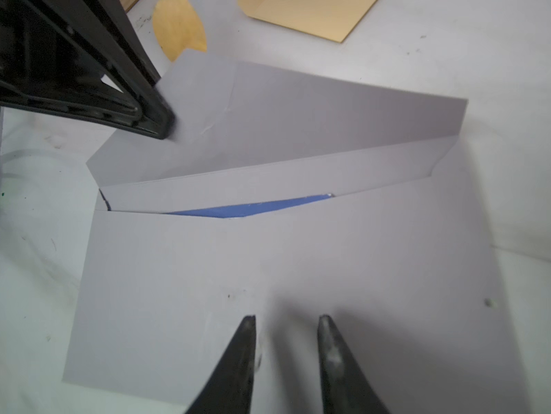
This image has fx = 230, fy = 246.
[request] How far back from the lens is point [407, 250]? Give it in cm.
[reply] 9.6 centimeters
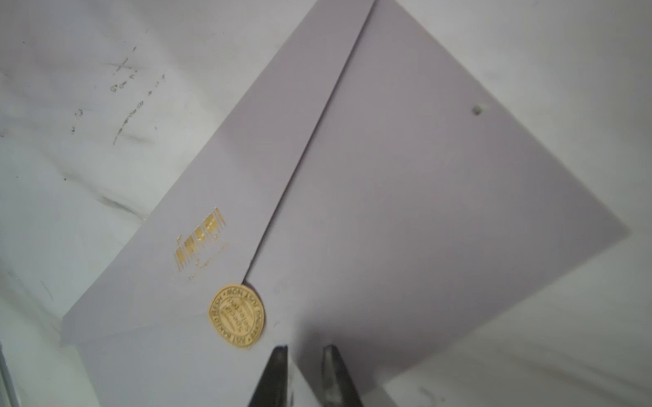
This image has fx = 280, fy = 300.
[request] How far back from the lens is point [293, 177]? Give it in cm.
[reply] 10.5 centimeters
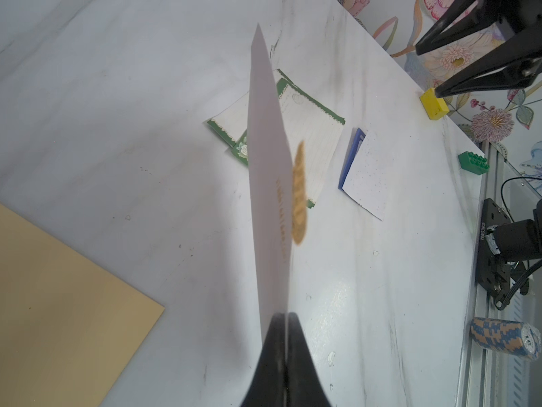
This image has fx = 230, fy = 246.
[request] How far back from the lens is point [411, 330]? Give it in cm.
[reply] 28.7 centimeters
